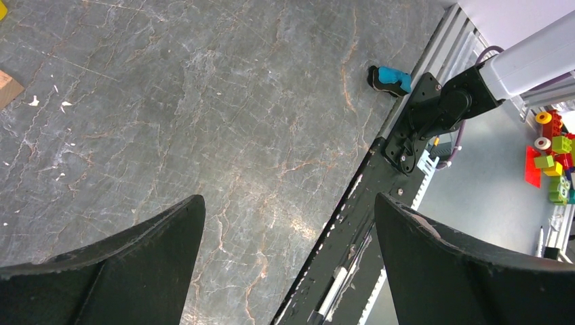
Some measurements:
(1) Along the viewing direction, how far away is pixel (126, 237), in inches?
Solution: Close to 3.6 in.
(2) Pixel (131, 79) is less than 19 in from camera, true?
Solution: Yes
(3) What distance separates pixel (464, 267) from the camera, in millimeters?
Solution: Estimated at 71 mm.
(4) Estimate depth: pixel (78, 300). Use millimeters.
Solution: The depth is 61 mm.
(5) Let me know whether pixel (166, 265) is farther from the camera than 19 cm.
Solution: No
